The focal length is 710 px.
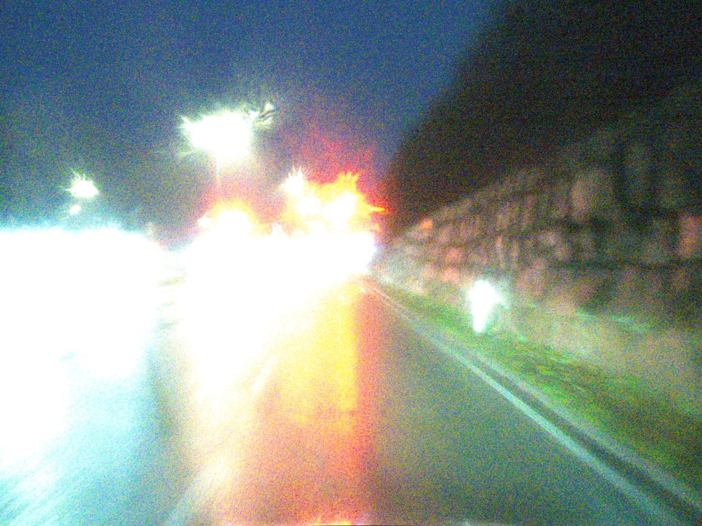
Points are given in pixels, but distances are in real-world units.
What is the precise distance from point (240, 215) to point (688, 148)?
2845 inches

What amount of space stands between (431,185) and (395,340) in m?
39.3

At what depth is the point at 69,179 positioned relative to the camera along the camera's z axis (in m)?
27.6

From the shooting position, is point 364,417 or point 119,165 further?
point 119,165

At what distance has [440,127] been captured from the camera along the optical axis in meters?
32.6

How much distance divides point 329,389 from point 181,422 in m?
2.32

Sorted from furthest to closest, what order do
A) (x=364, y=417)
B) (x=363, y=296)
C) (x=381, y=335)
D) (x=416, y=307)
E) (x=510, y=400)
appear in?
(x=363, y=296)
(x=416, y=307)
(x=381, y=335)
(x=510, y=400)
(x=364, y=417)

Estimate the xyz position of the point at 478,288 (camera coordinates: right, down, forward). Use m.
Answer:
(2.55, 0.48, 14.11)

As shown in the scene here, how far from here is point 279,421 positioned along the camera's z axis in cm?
674

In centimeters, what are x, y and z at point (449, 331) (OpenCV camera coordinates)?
(205, 136, 1478)

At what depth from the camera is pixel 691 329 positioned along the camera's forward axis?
267 inches

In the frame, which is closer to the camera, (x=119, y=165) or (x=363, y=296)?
(x=119, y=165)

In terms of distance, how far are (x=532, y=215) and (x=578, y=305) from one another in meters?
3.28

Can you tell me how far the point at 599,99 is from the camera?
1779 centimetres

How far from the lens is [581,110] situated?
68.0 ft

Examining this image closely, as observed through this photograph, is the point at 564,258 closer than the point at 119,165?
Yes

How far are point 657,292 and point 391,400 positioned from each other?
3.16m

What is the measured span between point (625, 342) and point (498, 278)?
5985 millimetres

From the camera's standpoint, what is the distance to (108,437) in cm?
633

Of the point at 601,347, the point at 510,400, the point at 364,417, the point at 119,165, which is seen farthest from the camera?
the point at 119,165

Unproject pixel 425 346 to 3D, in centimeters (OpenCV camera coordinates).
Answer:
(146, 155, 1385)

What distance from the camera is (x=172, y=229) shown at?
28.9 m

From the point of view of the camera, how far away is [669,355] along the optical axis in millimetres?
7095
